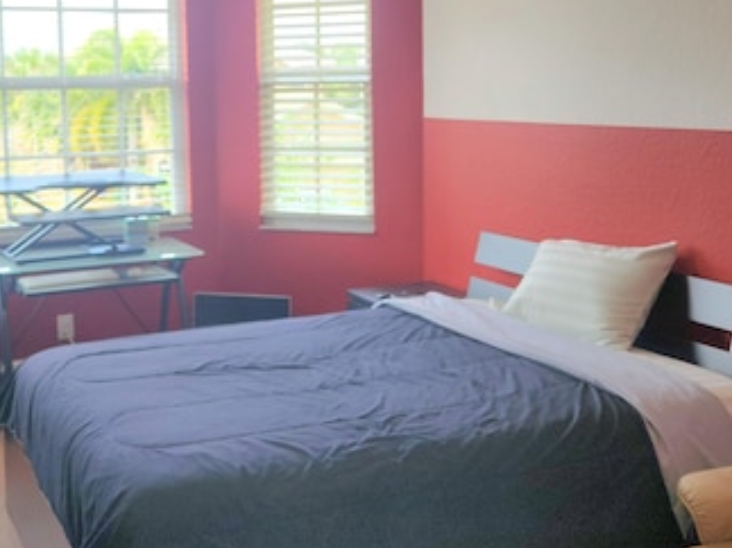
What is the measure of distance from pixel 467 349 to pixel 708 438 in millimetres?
809

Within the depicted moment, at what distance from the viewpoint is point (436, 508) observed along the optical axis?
101 inches

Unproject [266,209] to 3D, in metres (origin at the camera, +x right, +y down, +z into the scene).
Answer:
(-0.53, -0.34, 5.17)

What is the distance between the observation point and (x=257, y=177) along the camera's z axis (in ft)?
16.8

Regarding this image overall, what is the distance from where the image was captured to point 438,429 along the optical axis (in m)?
2.68

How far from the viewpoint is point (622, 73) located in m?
3.75

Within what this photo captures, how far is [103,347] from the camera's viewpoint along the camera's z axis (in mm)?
3309

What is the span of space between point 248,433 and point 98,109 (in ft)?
9.23

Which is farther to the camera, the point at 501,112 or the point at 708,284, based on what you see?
the point at 501,112

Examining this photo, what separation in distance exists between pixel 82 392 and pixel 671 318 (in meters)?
2.06

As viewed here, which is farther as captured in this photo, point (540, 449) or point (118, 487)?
point (540, 449)

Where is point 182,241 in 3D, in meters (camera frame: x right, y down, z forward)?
(-0.97, -0.17, 5.17)

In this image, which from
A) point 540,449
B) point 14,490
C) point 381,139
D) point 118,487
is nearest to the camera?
point 118,487

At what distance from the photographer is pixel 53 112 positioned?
477cm

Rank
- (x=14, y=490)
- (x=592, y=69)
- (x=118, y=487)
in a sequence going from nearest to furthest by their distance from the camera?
(x=118, y=487) < (x=14, y=490) < (x=592, y=69)

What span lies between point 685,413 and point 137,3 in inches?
131

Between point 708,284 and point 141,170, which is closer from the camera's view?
point 708,284

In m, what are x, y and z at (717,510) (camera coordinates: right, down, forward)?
(0.81, 0.54, 2.46)

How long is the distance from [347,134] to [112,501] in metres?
3.03

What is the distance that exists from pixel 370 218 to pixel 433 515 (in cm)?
262

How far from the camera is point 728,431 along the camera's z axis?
118 inches

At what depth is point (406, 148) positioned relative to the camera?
4.94 metres

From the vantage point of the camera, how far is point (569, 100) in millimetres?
4002
